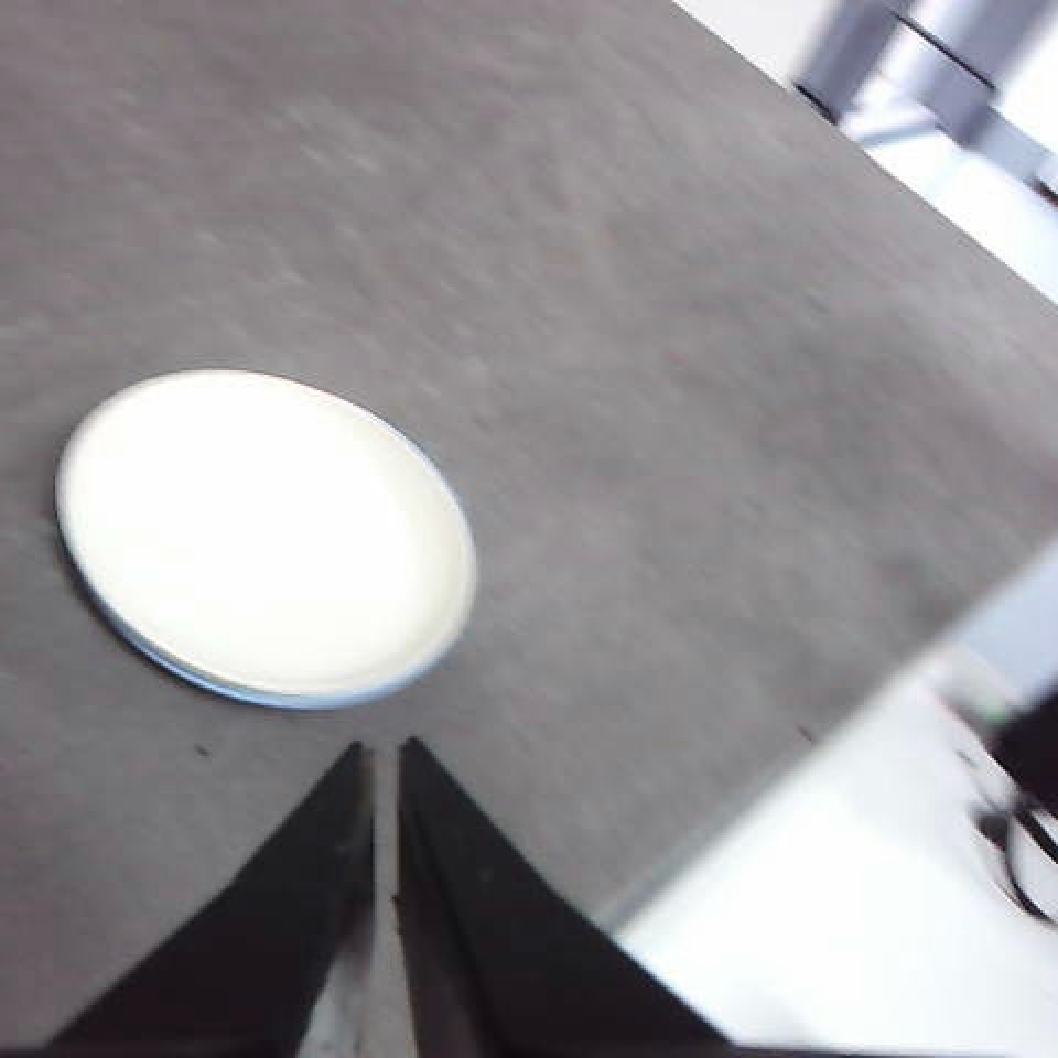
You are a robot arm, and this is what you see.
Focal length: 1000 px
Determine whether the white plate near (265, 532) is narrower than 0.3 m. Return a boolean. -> True
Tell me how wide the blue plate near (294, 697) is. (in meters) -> 0.214
